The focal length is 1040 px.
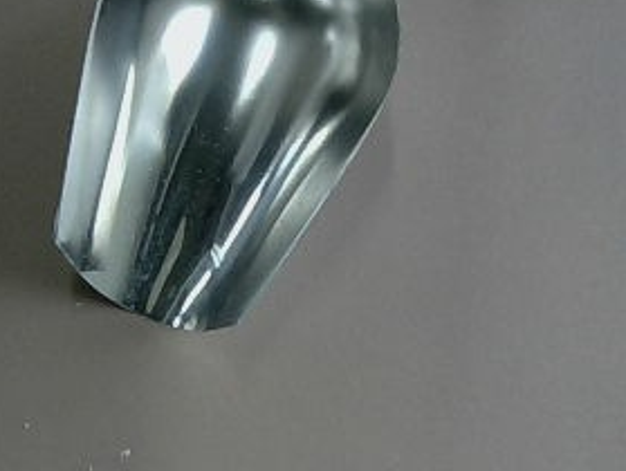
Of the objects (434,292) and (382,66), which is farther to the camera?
(434,292)

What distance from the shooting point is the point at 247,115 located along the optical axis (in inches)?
13.54

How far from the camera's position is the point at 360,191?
1.200ft

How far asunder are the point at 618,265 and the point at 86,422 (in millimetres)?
193

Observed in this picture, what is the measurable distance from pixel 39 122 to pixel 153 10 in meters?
0.063

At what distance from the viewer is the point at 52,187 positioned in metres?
0.364

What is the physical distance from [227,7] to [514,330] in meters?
0.147

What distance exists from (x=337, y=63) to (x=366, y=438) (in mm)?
128

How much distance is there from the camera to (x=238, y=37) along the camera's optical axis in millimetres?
344

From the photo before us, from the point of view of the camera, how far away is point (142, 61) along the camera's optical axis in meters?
0.338

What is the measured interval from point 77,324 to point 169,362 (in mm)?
35

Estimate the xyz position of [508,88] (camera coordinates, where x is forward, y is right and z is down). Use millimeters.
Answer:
(370, 69, -52)

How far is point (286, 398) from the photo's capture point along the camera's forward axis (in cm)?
35.8

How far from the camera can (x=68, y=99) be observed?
1.206 feet

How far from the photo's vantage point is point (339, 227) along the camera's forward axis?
365 mm

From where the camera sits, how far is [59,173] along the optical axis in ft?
1.197

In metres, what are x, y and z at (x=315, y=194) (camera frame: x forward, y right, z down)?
(0.339, 0.001, -0.013)

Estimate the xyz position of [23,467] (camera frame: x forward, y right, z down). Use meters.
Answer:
(0.355, -0.100, 0.080)

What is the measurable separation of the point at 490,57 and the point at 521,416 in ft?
0.417

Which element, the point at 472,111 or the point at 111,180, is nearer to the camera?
the point at 111,180
